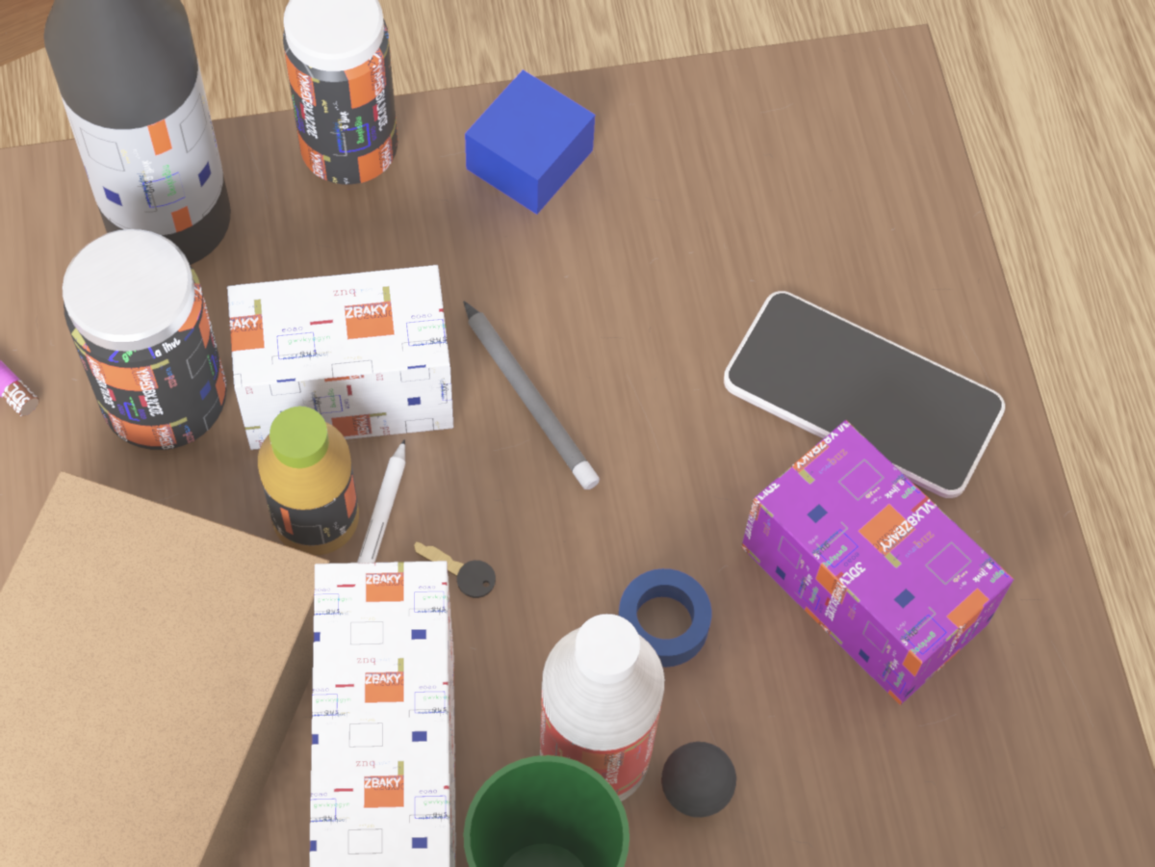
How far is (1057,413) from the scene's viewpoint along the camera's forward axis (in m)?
2.29

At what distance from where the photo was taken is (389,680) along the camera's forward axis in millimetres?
1029

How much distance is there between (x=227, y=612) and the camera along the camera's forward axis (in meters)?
1.11

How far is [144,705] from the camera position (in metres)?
1.09

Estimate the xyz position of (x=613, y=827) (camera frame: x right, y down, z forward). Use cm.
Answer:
(1.8, 19.2, 104.7)

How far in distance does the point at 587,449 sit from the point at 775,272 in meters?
0.17

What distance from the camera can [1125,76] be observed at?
2.48 metres

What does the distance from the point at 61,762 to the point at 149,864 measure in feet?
0.23

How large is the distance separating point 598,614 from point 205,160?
33.9 cm

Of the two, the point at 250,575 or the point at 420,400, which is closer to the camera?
the point at 250,575

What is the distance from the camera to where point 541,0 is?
2.51 metres

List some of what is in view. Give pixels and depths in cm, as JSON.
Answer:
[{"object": "box", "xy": [344, 352], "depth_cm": 116.9}]

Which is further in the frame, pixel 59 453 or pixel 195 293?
pixel 59 453

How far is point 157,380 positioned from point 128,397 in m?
0.03

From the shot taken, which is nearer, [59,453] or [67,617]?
[67,617]

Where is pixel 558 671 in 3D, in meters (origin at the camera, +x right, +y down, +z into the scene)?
(-0.009, 0.115, 1.036)

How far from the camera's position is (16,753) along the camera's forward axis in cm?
107.6

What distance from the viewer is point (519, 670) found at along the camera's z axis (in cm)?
117.8
